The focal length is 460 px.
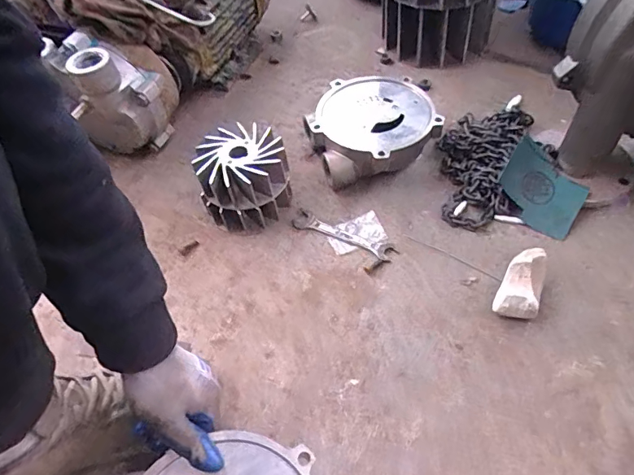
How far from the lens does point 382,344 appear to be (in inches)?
23.22

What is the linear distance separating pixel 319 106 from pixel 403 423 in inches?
20.08

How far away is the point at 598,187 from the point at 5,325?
2.498ft

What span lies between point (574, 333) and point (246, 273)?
1.505 feet

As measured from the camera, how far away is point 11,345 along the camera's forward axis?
34.3 cm

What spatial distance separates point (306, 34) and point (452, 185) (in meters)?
0.544

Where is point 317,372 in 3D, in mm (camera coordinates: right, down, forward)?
(1, 172, 577)

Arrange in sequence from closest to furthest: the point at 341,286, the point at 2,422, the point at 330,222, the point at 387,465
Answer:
the point at 2,422, the point at 387,465, the point at 341,286, the point at 330,222

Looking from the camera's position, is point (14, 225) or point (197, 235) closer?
point (14, 225)

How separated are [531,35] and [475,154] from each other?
0.291 m

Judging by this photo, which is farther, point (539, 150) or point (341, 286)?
point (539, 150)

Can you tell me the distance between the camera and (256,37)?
1.028 meters

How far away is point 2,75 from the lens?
30.2 centimetres

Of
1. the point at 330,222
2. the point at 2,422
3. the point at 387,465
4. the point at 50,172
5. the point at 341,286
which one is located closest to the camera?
the point at 50,172

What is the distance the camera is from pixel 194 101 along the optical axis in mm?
912

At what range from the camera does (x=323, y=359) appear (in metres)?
0.586

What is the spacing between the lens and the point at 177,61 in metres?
0.838

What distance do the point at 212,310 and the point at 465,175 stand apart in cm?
43.9

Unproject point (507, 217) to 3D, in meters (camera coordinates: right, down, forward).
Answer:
(0.291, -0.030, 0.677)

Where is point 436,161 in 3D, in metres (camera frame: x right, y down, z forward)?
(0.200, -0.127, 0.747)

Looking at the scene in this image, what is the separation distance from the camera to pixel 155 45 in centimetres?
76.6

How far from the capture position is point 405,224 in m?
0.700
